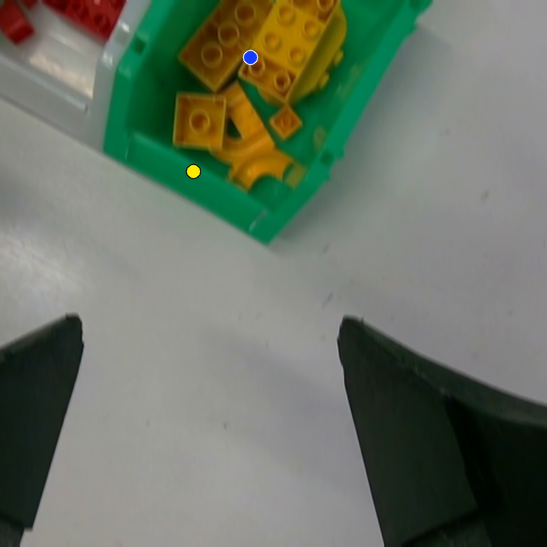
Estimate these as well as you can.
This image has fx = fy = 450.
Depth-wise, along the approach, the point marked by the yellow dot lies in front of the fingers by 135 mm.
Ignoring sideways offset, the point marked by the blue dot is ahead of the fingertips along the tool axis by 173 mm.
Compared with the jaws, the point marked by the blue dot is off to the right.
